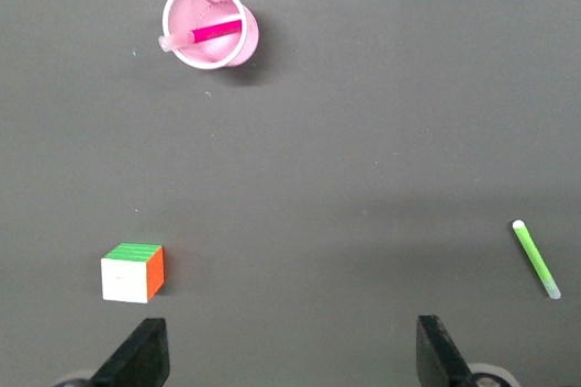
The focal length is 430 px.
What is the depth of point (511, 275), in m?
0.611
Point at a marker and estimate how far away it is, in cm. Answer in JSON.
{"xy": [518, 225], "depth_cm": 58.5}
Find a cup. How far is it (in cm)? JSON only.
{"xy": [201, 3], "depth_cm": 51.1}
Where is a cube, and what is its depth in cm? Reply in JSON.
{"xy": [133, 267], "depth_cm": 56.3}
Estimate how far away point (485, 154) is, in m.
0.571
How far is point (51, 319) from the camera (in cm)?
65.3
